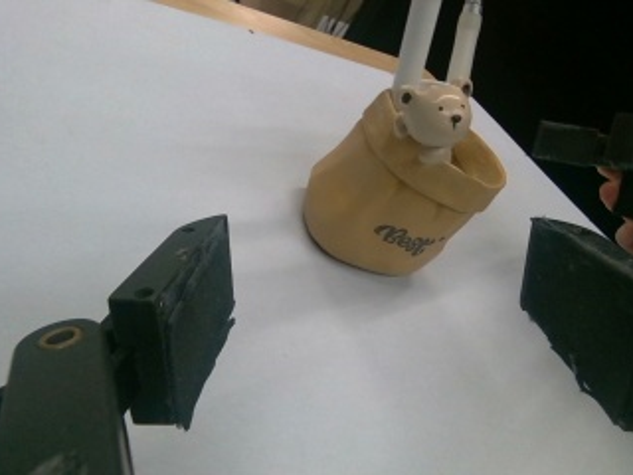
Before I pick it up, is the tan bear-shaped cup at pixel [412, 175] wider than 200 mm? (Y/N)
N
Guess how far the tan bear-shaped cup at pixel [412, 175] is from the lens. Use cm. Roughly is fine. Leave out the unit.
19
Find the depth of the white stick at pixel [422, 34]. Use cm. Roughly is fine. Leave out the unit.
20
